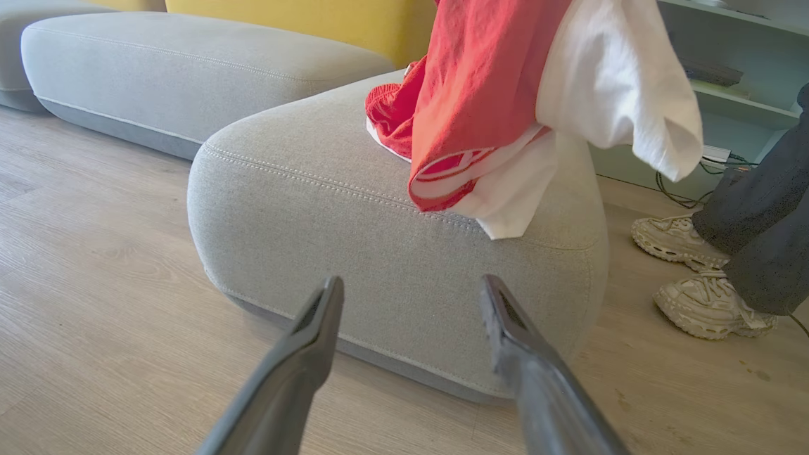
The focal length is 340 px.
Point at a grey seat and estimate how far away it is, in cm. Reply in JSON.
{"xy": [303, 213], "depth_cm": 40.5}
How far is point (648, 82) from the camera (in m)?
0.197
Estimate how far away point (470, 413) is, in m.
0.544
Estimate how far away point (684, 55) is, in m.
1.220
